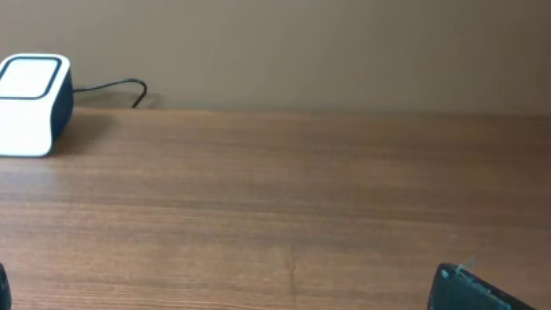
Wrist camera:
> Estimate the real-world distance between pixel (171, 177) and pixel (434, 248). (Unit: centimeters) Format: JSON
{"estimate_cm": 26.1}
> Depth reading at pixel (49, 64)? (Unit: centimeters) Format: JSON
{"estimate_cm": 50.5}
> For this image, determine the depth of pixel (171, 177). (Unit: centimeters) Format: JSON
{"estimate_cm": 46.4}
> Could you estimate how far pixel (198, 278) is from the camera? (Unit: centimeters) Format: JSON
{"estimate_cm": 34.4}
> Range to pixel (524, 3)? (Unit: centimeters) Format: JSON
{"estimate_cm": 60.8}
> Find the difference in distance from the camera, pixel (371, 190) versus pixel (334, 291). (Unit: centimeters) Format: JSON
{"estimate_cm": 12.8}
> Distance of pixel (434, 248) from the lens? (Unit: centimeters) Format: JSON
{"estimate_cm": 40.4}
